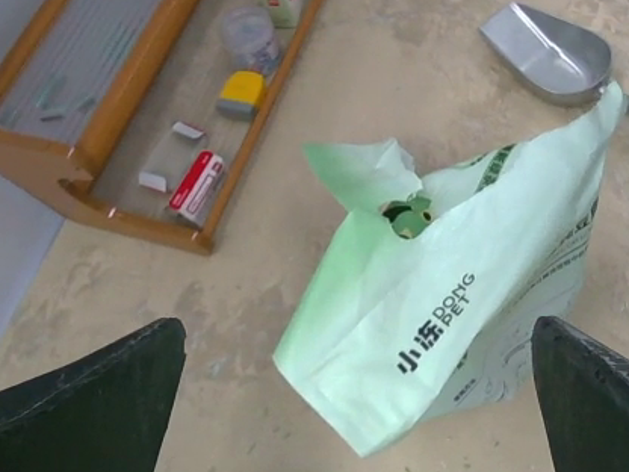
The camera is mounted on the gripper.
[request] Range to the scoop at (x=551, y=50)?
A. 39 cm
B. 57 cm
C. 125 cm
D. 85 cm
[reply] B.
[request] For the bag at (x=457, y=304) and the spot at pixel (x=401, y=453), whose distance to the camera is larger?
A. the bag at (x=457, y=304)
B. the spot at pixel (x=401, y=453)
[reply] B.
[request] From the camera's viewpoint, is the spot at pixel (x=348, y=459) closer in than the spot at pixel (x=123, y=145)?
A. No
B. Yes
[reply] B.
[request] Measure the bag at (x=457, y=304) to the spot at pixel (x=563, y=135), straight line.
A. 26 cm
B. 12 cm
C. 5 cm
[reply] B.
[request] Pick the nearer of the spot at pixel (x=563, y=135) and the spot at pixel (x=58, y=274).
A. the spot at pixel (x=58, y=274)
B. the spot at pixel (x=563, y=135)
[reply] B.
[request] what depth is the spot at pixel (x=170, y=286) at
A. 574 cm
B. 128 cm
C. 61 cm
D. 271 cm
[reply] C.
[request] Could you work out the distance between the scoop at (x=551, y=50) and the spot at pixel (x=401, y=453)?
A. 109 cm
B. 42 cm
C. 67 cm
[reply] B.
